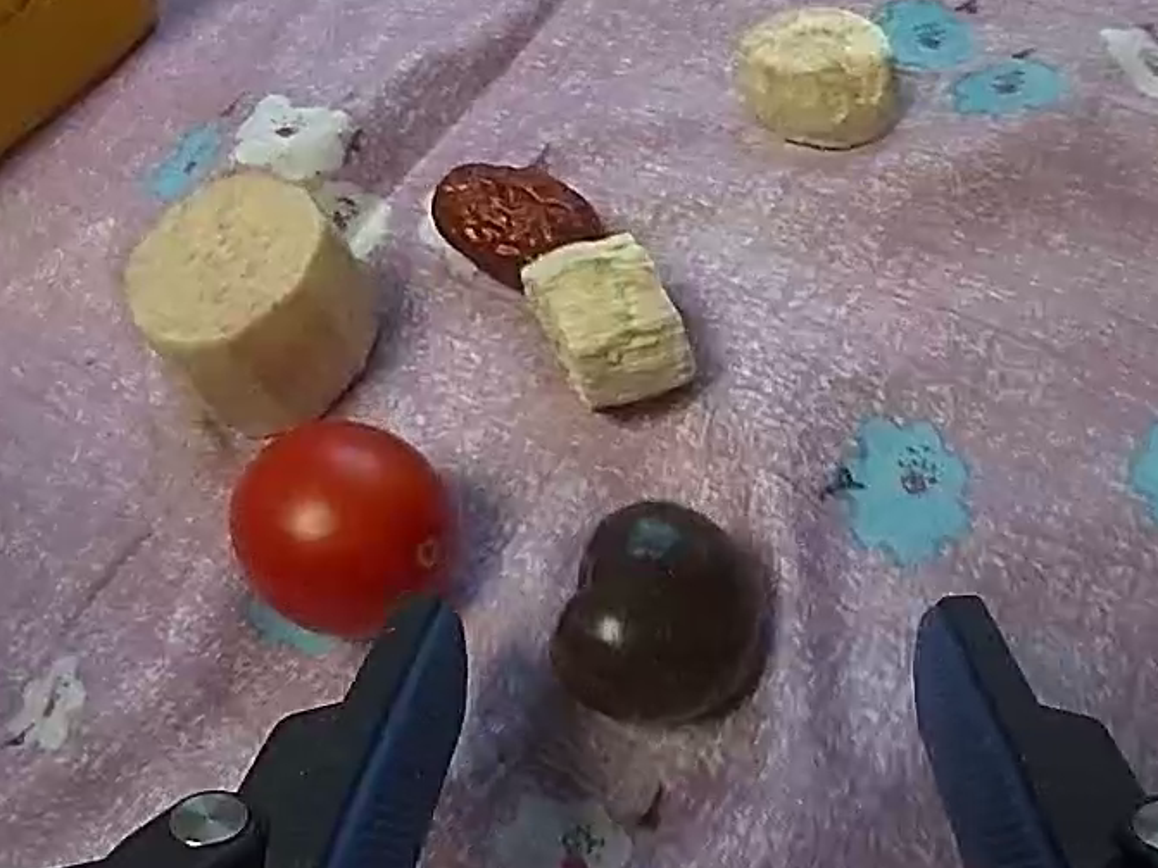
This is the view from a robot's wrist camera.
Q: If a person has spotted the dark plum, is looking leftward in the picture the right advice for finding the red tomato near x=339, y=522?
A: yes
Q: Imagine arms parked at each side of the frame. Which arm, left or right, would need to stretch less to reach the pale disc?
A: right
Q: Spin the picture a full turn in its own plane. Which side of the dark plum is the red tomato near x=339, y=522 on then, left or right?
A: left
Q: Swinging the camera to the left, is the pale disc lost from view later or earlier than the middle of the current shot?
A: earlier
Q: Considering only the pale disc and the dark plum, is the dark plum in the background or the foreground?
A: the foreground
